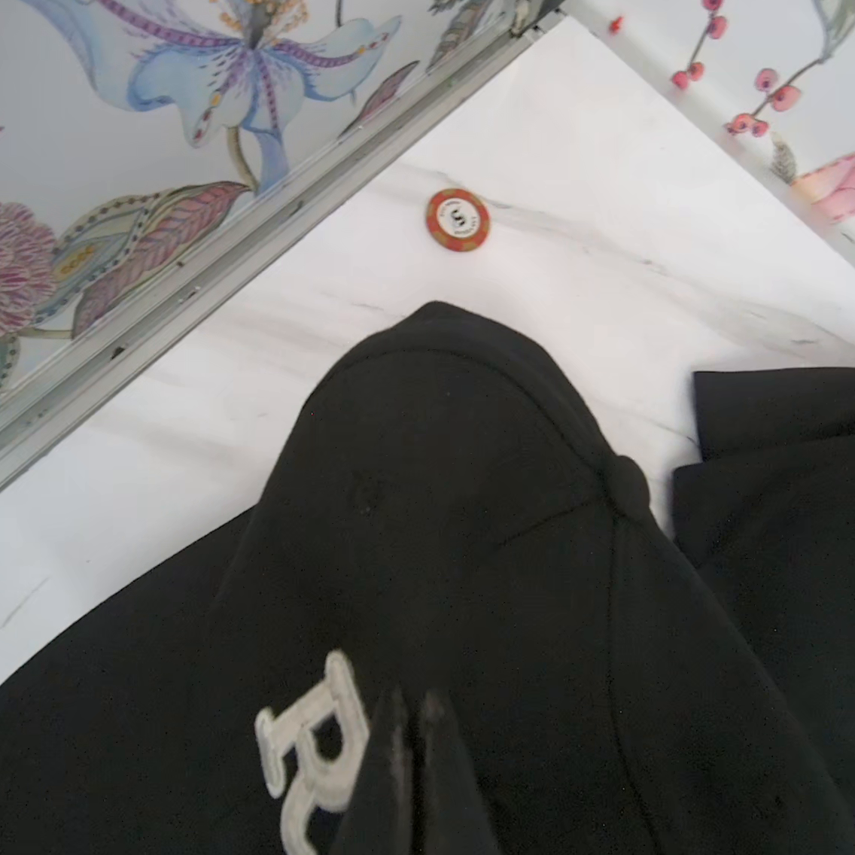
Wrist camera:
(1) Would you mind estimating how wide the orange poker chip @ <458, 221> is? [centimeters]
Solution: 3.9 cm
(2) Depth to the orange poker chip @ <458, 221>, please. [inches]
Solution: 11.9 in
